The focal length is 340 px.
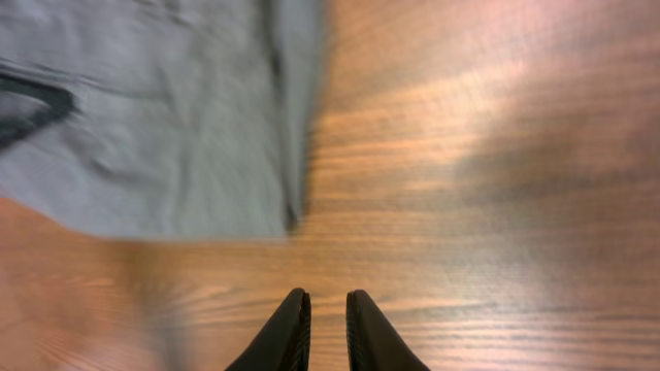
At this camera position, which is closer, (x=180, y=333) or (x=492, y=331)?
(x=492, y=331)

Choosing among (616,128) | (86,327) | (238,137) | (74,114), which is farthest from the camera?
(86,327)

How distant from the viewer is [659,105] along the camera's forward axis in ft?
0.58

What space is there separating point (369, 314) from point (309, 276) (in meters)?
0.26

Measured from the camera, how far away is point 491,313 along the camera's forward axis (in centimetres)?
24.7

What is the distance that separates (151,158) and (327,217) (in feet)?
0.78

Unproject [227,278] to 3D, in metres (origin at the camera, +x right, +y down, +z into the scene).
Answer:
(-0.114, 0.108, 0.382)

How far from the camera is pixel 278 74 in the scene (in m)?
0.28

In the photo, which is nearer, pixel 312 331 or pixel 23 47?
pixel 312 331

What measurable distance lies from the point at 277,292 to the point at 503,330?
20.9 cm

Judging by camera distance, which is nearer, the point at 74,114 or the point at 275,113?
the point at 275,113

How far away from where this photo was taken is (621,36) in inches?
6.97

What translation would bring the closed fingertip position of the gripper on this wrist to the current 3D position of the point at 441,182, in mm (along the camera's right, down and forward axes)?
(83, -36, 146)

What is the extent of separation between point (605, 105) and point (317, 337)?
301mm

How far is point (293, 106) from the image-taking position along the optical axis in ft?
0.93

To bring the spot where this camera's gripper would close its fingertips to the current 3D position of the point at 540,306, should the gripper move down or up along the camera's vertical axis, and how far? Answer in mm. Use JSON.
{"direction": "down", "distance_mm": 50}

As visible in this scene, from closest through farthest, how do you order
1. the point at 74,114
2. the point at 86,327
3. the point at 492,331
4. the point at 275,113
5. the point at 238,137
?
the point at 492,331 → the point at 275,113 → the point at 238,137 → the point at 74,114 → the point at 86,327

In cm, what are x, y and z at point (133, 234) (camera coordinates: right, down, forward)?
(-26.3, 6.8, 45.2)

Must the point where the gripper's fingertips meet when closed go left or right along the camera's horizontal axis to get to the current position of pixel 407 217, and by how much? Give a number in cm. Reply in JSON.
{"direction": "right", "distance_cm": 6.3}

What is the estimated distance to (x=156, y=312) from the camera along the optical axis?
47.6 centimetres

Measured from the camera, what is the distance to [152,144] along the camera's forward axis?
1.263ft

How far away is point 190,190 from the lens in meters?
0.37

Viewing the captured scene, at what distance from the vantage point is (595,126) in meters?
0.19

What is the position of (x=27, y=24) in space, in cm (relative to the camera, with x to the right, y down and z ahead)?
(-39.5, -21.1, 43.8)

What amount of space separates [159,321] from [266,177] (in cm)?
31.9

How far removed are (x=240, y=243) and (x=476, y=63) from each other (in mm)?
275

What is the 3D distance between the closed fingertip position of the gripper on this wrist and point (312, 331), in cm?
26.9
